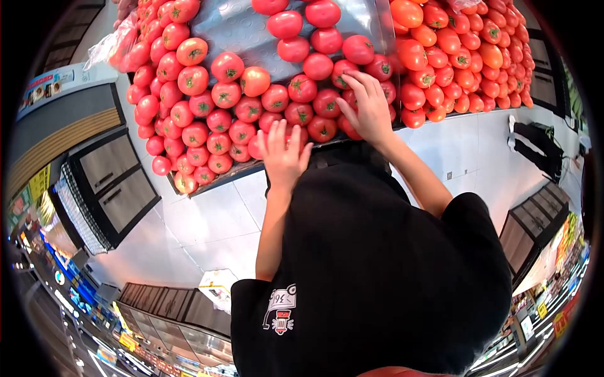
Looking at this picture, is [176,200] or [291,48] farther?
[176,200]

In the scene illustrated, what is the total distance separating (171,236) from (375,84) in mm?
2419

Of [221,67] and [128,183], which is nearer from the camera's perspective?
[221,67]

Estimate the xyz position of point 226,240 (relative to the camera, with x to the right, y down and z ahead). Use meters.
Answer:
(-0.780, 0.448, 1.874)

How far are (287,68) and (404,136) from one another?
3.962 ft

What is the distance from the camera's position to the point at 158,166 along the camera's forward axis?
0.479 meters

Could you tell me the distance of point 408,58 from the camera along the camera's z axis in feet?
0.854

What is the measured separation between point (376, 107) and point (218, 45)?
0.357 metres

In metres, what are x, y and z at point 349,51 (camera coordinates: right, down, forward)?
(0.096, -0.292, 0.297)

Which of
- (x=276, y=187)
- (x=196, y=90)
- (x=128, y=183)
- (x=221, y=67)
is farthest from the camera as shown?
(x=128, y=183)

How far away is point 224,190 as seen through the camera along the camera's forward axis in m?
1.583

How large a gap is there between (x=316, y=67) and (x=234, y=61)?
16.6cm

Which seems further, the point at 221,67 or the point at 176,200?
the point at 176,200

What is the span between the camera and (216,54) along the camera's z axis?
1.005 ft

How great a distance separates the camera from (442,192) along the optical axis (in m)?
0.331

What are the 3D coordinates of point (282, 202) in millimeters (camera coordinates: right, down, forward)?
(-46, 12, 460)

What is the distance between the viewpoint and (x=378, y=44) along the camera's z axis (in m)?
0.315

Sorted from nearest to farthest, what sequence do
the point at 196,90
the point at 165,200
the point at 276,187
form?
the point at 196,90
the point at 276,187
the point at 165,200

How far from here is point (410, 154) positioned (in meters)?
0.350

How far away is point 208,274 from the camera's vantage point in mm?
2043

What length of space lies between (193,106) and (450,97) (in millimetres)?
656

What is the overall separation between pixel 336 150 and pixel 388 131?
168 mm

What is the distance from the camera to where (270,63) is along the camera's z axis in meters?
0.361
